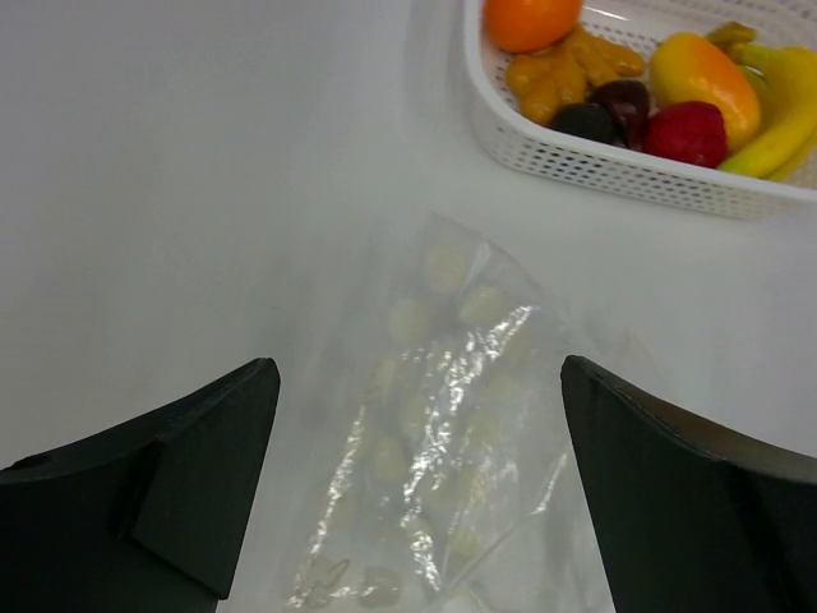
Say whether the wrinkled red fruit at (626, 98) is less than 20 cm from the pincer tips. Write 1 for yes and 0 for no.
0
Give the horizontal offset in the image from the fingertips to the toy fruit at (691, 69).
22.9 cm to the right
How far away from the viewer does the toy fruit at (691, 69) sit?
41.6 cm
